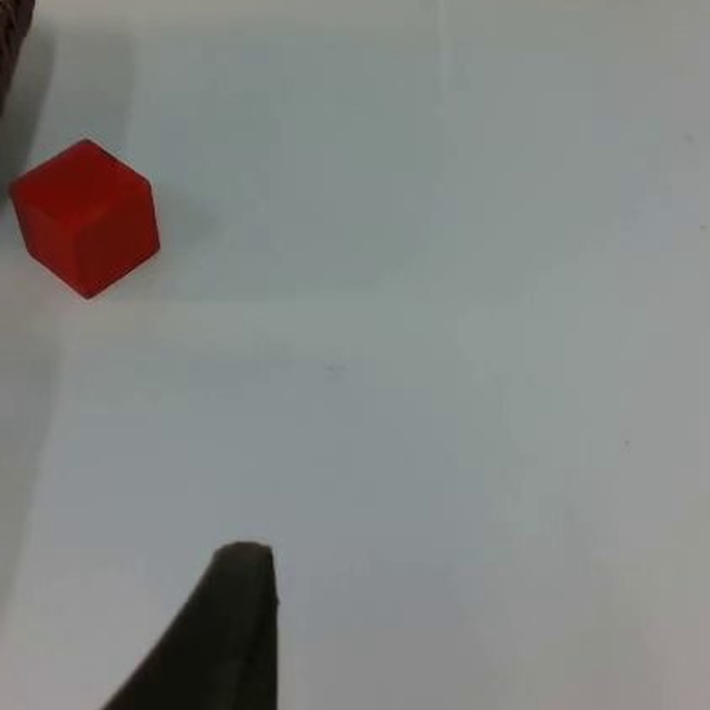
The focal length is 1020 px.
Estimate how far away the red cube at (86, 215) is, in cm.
49.5
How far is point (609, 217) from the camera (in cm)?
55.4
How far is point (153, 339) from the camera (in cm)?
50.0
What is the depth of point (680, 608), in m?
0.409
